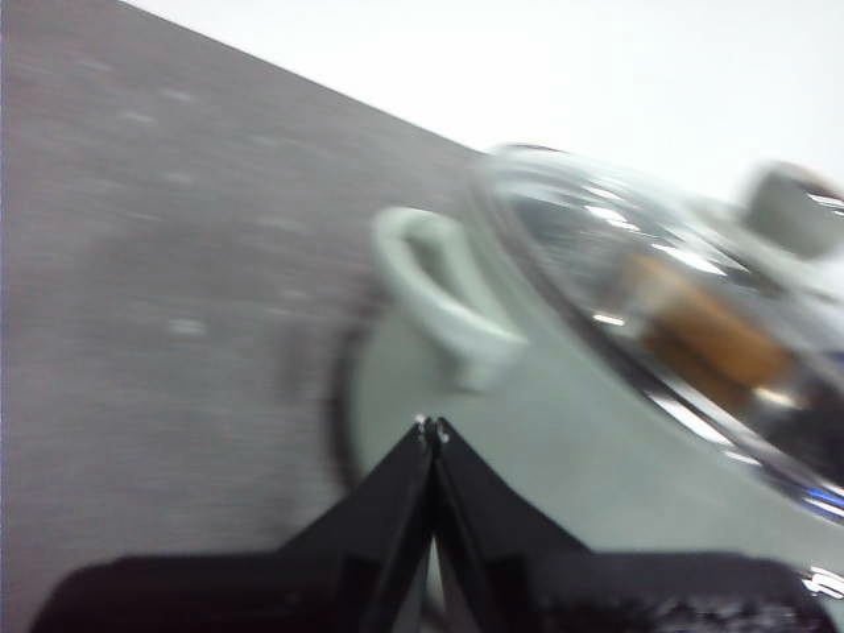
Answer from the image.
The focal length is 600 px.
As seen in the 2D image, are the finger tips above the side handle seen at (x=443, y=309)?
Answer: no
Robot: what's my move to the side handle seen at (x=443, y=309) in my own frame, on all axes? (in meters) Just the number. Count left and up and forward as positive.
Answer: (-0.004, 0.011, 0.054)
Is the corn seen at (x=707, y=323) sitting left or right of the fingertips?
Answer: right
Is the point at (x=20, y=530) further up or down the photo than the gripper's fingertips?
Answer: down
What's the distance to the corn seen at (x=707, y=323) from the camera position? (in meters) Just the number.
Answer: 0.224
